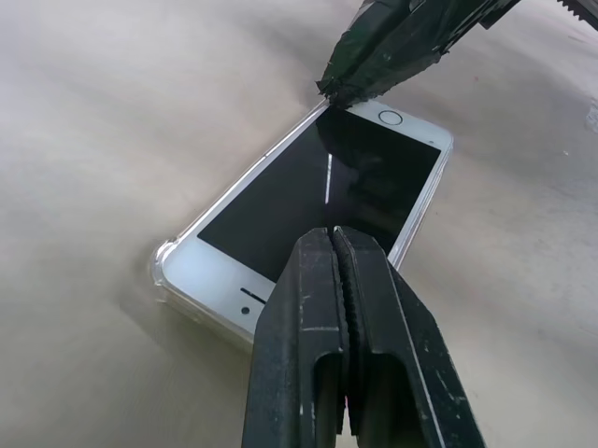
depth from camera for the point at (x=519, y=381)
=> Estimated at 10.9 centimeters.
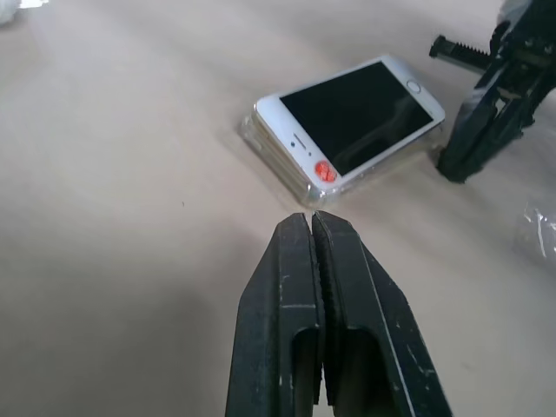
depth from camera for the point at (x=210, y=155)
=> Estimated at 16.0 centimeters.
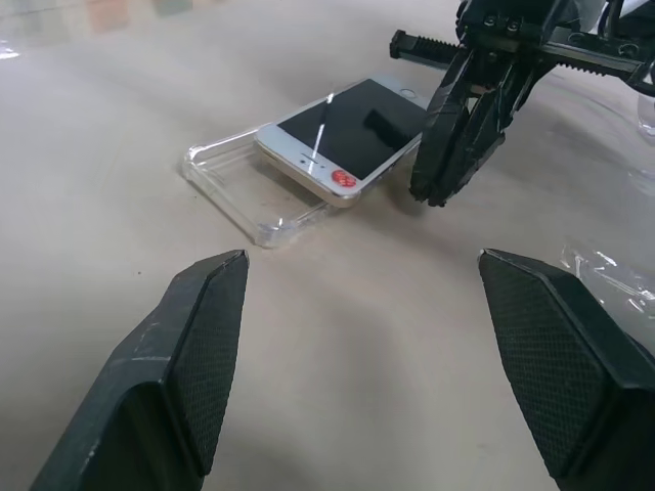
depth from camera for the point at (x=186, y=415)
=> Estimated at 6.2 centimeters.
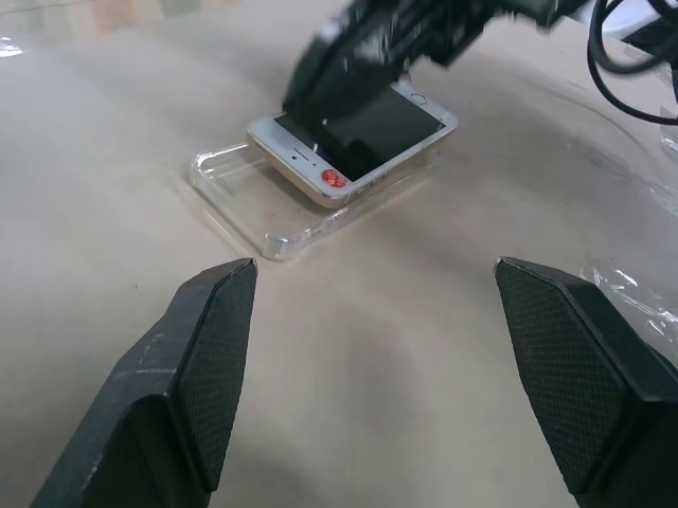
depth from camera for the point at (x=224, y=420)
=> Estimated at 7.4 centimeters.
